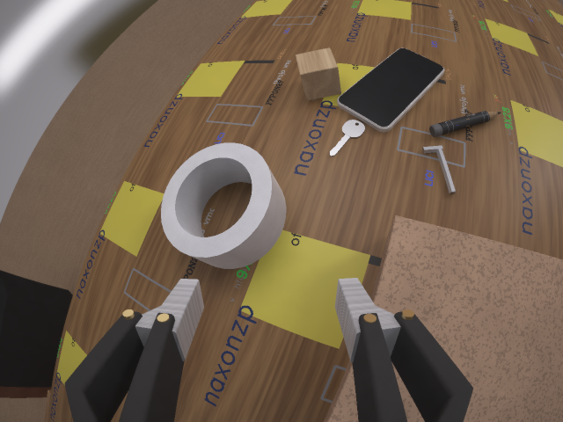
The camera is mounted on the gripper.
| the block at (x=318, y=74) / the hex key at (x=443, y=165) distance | 0.162 m |
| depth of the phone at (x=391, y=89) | 0.269 m |
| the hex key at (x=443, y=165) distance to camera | 0.222 m |
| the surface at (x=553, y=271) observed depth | 0.121 m |
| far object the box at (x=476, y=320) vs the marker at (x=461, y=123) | the marker |
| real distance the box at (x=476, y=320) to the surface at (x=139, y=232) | 0.343 m |
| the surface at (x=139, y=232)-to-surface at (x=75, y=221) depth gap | 1.361 m |
